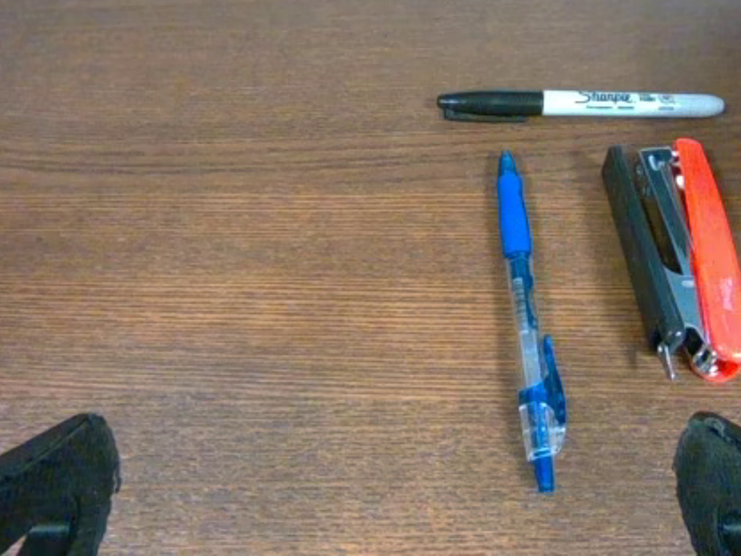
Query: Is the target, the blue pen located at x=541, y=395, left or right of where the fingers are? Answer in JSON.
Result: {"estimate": "right"}
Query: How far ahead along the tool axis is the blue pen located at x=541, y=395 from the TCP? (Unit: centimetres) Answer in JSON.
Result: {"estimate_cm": 8.5}
